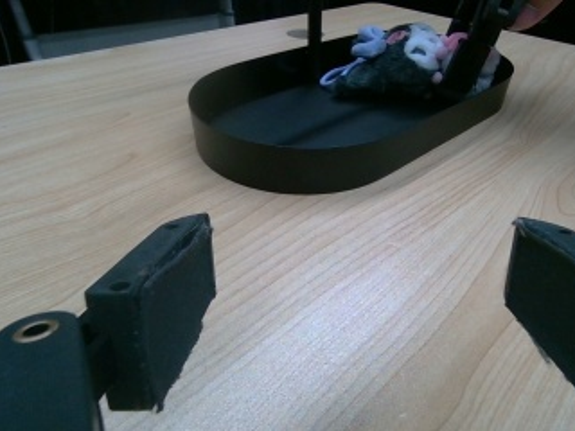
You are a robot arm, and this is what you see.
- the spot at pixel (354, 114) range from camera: 31.0 cm.
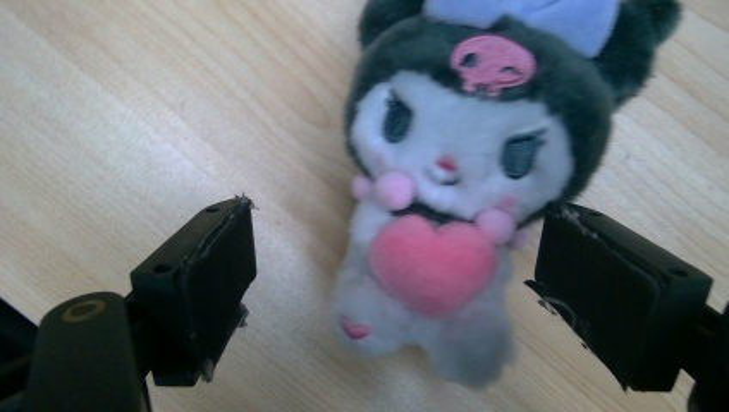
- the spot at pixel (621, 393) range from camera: 14.4 cm.
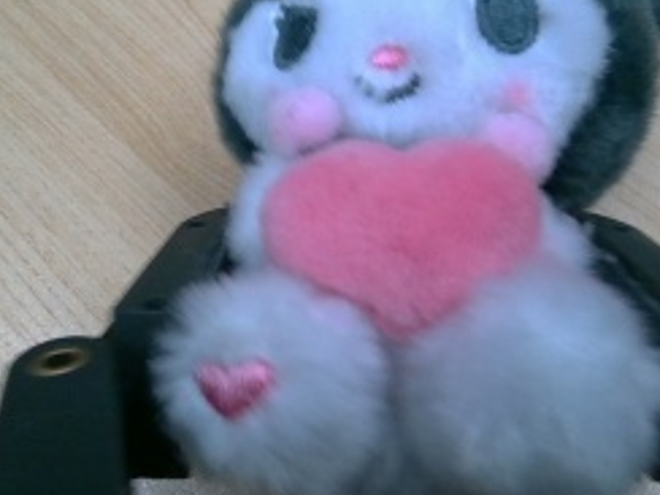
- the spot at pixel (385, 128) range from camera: 7.2 cm.
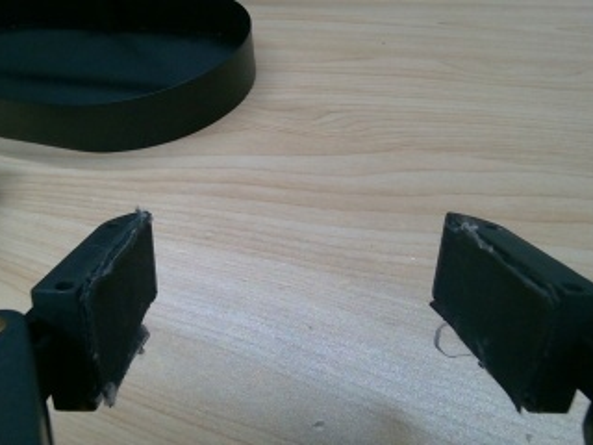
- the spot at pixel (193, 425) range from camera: 11.8 cm.
